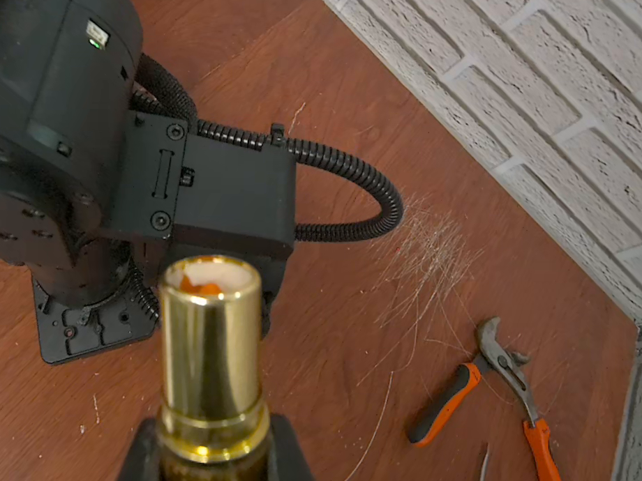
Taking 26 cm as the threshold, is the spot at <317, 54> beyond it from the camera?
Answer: Yes.
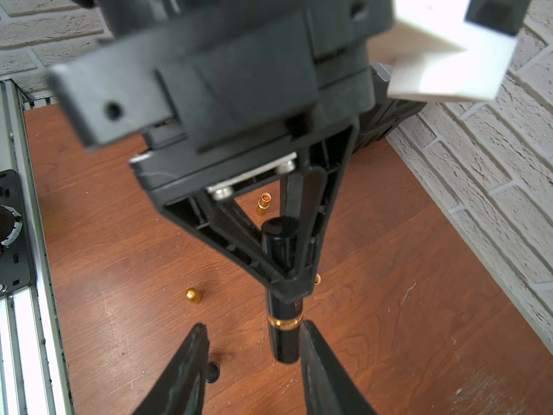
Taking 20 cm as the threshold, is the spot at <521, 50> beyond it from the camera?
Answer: Yes.
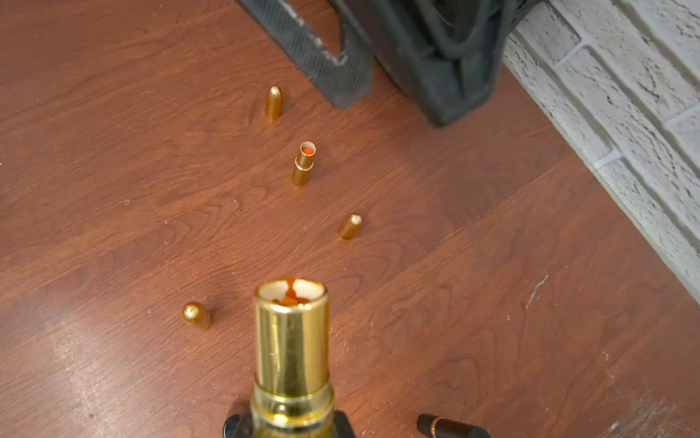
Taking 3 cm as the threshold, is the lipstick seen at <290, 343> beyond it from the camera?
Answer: Yes.
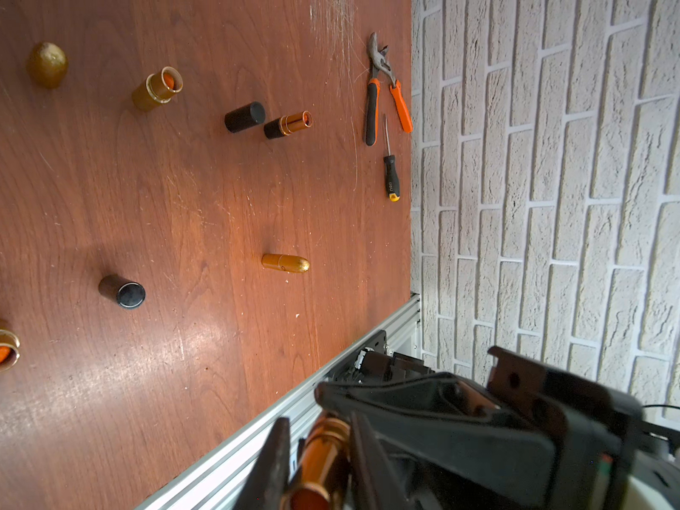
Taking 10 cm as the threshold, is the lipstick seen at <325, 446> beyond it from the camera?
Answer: No.
